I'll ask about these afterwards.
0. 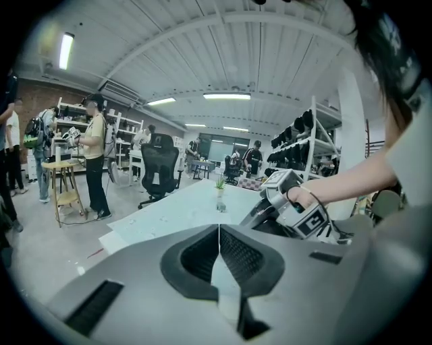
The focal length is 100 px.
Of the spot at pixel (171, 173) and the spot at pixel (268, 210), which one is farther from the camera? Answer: Probably the spot at pixel (171, 173).
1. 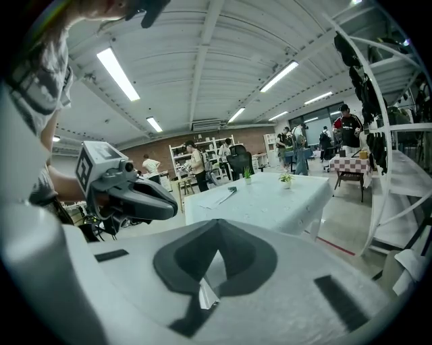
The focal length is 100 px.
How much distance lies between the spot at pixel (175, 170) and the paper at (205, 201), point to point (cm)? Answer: Close to 426 centimeters.
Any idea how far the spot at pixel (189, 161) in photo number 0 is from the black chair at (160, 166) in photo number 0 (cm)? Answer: Somewhere around 255 centimeters.
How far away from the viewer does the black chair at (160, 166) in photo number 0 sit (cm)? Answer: Estimated at 129 centimeters.
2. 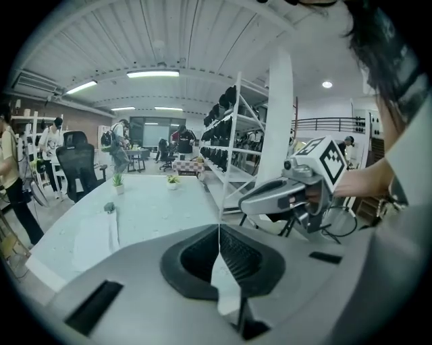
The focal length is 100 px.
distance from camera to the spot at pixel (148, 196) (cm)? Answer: The depth is 43 centimeters.
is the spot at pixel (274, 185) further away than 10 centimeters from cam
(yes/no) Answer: yes
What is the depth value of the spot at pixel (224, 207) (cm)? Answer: 145 centimeters, roughly.
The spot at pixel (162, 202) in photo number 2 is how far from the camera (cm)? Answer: 41 centimeters.
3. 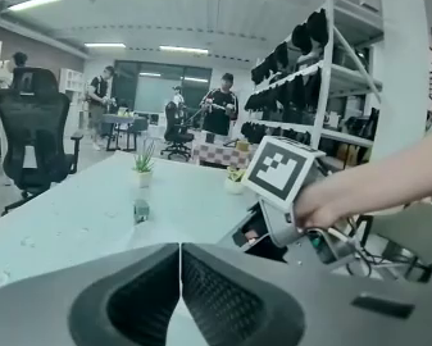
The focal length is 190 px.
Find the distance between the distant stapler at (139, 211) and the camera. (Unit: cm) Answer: About 35 centimeters.
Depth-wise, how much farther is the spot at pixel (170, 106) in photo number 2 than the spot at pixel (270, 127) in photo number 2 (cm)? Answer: 277 centimeters behind.
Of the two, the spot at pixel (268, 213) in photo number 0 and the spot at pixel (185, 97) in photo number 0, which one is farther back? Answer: Looks like the spot at pixel (185, 97) in photo number 0.
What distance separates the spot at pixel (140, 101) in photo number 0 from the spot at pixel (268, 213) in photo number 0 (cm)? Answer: About 526 centimeters.
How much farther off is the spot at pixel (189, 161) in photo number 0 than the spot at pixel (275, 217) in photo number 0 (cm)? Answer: The spot at pixel (189, 161) in photo number 0 sits 362 centimeters further back.
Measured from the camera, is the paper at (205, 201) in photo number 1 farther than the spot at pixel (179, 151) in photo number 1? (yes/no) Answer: no
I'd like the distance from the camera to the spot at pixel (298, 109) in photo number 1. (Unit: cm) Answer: Roughly 404 centimeters from the viewpoint.
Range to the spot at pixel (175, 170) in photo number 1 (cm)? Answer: Maybe 442 centimeters.
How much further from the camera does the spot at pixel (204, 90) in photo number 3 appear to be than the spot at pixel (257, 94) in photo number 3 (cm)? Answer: That's about 230 centimeters.
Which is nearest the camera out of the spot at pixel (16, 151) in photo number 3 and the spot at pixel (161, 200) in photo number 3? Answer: That would be the spot at pixel (161, 200) in photo number 3.
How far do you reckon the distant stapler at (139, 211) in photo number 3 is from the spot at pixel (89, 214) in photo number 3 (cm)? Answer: Around 11 centimeters.
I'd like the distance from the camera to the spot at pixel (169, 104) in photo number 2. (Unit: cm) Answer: I'd estimate 386 centimeters.
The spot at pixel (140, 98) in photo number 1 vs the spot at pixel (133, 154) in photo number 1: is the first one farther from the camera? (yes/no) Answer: no
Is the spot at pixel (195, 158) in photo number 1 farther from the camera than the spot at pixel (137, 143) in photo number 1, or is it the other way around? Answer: That would be the spot at pixel (137, 143) in photo number 1.
